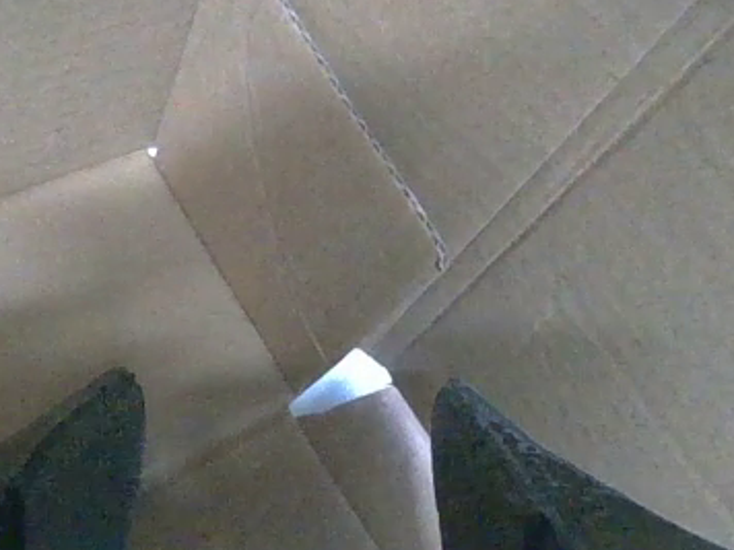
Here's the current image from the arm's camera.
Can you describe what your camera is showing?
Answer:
I see the brown cardboard surfaces of a box up close, with creases, a raw corrugated edge and a bright gap where light comes through, and two dark gripper fingers at the bottom.
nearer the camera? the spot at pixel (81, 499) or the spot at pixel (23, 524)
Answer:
spot at pixel (23, 524)
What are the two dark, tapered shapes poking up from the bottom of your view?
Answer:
They are the fingers of my gripper.
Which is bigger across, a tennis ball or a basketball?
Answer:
A basketball is bigger across than a tennis ball.
